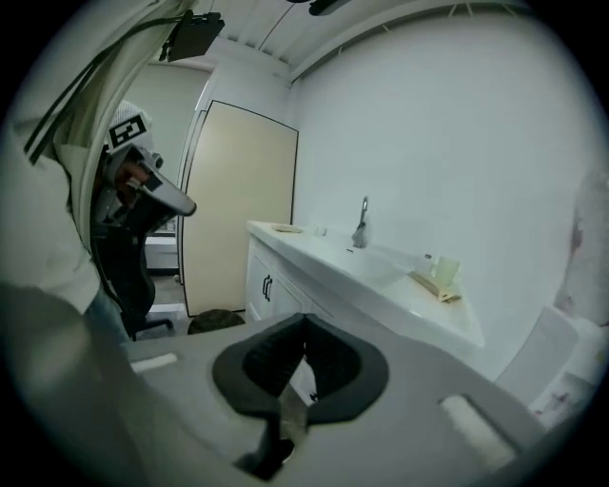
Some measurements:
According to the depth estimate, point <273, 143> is 1177 millimetres from the camera.
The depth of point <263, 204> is 1171 millimetres.
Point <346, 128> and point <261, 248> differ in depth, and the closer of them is point <261, 248>.
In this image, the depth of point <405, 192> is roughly 595 millimetres.
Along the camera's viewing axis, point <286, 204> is 1304 millimetres out.
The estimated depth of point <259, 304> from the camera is 760 millimetres.
